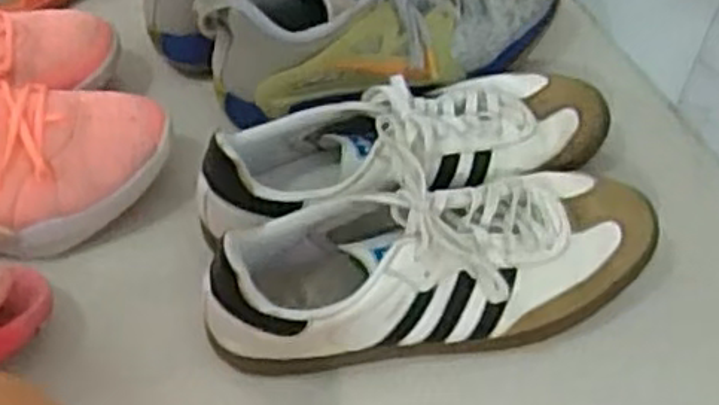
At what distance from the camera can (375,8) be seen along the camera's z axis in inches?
27.01

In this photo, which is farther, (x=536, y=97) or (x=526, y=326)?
(x=536, y=97)

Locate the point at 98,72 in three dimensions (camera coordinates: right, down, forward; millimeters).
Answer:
(-220, -110, 747)

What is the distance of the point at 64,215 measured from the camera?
25.83 inches

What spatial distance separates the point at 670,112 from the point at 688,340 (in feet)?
0.715

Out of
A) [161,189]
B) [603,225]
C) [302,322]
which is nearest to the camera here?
[302,322]

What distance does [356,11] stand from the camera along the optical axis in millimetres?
685

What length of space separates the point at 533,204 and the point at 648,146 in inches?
6.32

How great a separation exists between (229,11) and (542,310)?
0.308 metres

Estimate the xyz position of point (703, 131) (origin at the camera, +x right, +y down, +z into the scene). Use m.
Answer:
(0.258, -0.054, 0.719)

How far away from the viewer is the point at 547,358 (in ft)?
2.062

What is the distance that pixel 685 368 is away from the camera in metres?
0.615

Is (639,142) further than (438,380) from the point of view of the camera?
Yes

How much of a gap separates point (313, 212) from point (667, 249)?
0.255 metres

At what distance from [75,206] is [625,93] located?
461mm

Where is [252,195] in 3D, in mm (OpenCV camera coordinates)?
(-73, -5, 611)

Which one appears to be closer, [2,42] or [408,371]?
[408,371]

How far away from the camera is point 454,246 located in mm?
578

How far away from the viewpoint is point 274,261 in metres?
0.647

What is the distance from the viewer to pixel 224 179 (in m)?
0.616

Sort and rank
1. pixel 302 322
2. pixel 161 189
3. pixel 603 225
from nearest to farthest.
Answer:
1. pixel 302 322
2. pixel 603 225
3. pixel 161 189

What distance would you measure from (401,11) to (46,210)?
30.6 centimetres

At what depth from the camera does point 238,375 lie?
613 mm
